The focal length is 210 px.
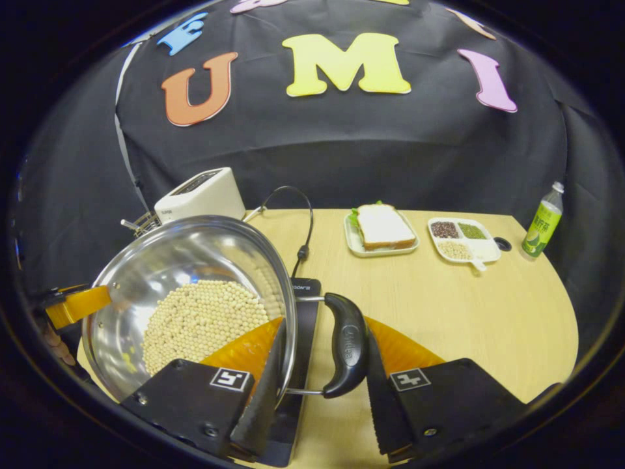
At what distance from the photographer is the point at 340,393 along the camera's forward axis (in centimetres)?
7.4

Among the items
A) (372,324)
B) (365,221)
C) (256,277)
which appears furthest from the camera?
(365,221)

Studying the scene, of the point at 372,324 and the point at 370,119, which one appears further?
the point at 370,119

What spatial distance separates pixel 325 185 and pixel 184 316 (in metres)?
0.576

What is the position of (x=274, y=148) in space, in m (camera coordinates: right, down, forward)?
(-0.120, -0.302, 0.597)

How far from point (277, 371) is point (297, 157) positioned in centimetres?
63.1

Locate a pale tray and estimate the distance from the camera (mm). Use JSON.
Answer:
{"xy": [382, 253], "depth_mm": 385}

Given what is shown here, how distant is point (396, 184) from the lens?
1.999 feet

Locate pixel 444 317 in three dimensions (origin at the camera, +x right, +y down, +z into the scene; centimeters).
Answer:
(20.3, 14.4, 25.2)

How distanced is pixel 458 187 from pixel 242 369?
0.754m

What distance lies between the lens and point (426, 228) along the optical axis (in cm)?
44.3

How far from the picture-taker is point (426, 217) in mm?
480

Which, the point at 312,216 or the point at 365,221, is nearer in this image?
the point at 365,221

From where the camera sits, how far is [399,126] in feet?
1.635

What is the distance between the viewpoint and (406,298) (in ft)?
0.978

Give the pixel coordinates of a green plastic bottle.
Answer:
(543, 218)

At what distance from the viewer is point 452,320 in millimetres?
243

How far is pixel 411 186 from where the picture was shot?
0.601 m

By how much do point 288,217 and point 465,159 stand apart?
23.42 inches
